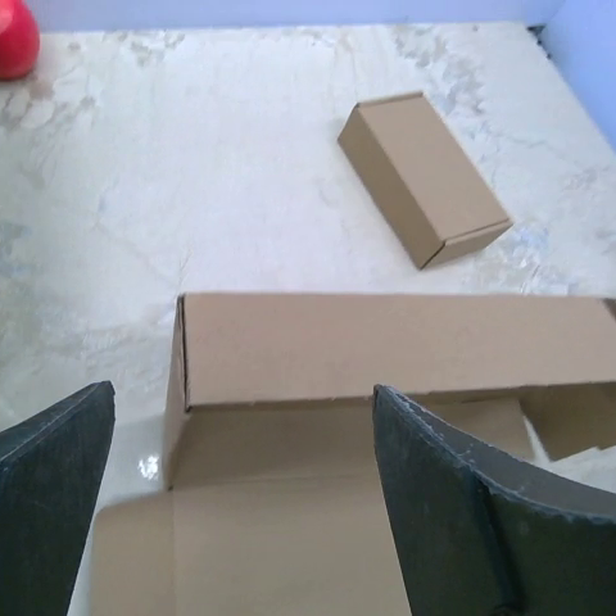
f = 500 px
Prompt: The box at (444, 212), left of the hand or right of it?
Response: Right, as far as I can tell.

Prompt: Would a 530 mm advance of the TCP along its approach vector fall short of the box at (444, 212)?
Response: No

